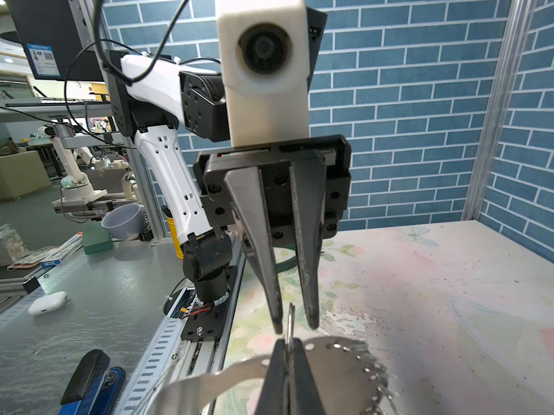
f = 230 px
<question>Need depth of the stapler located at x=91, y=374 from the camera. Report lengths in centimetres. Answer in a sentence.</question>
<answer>I'd estimate 31.2 cm.</answer>
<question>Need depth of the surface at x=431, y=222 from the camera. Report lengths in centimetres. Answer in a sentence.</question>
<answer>I'd estimate 76.1 cm.</answer>
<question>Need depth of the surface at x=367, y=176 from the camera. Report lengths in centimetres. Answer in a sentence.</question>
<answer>I'd estimate 71.2 cm.</answer>
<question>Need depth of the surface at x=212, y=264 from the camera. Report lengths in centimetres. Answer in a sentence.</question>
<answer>I'd estimate 43.6 cm.</answer>
